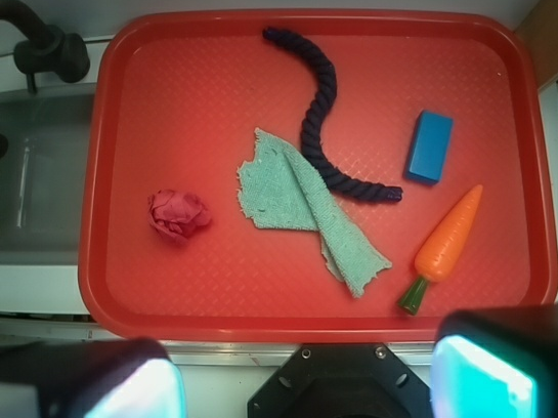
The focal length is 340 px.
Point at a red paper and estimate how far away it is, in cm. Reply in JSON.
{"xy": [178, 212], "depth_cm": 25.9}
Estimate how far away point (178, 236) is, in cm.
26.8
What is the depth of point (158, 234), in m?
0.289
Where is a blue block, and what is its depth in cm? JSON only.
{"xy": [428, 147], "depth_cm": 29.0}
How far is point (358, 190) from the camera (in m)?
0.286
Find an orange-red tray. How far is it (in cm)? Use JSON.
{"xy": [184, 87], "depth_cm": 30.2}
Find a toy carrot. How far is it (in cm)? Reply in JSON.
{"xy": [445, 243], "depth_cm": 27.6}
